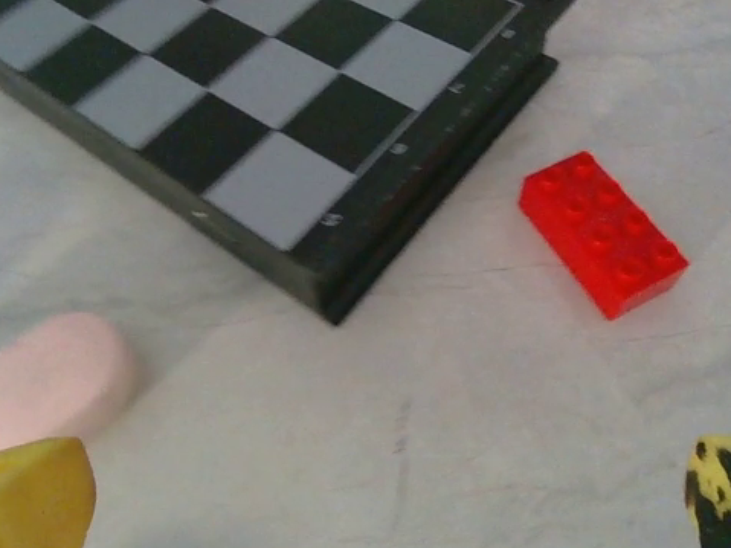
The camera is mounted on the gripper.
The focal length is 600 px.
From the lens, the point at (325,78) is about 0.25 meters away.
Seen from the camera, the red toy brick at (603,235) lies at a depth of 0.22 meters.
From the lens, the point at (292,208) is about 0.22 meters away.
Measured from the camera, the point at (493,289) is 0.24 meters away.
